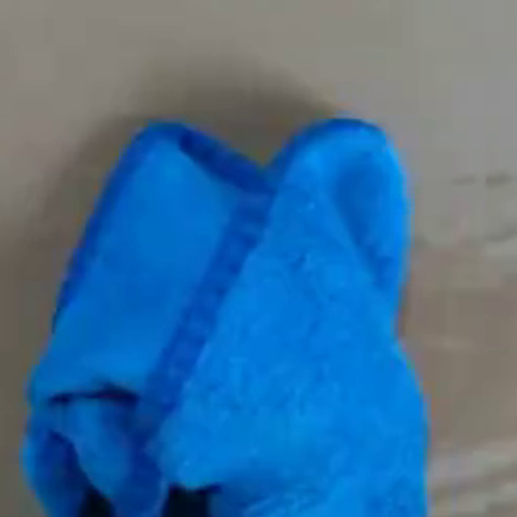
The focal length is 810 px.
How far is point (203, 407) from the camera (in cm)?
13.1
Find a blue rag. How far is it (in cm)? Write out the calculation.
Position in the image: (224, 357)
Edges: (31, 380), (414, 375)
Span in the image = √((414 − 31)² + (380 − 375)²) = 383 px
Physical span ≈ 6.8 cm
Distance from the camera = focal length × physical span ÷ span in the image = 810 × 6.8 ÷ 383 = 14.4 cm
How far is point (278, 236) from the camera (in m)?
0.140
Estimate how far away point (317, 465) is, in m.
0.138
